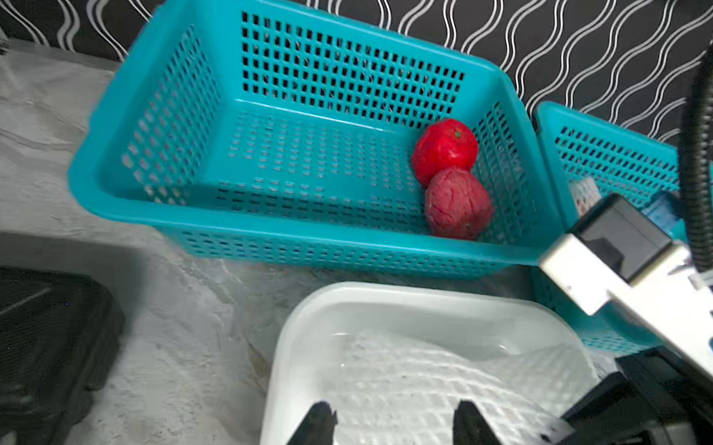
[INFO] sensor-to-point column 386, row 289 distance: 24.8 centimetres
[INFO] depth excess of point column 50, row 158 over point column 256, row 367: 6.6 centimetres
[INFO] farther from viewpoint point column 128, row 336 vs point column 108, row 136: point column 128, row 336
[INFO] distance camera to point column 442, row 176: 33.8 centimetres
[INFO] range point column 386, row 289 to point column 108, row 136: 19.6 centimetres
[INFO] estimated depth of point column 640, row 177: 40.0 centimetres
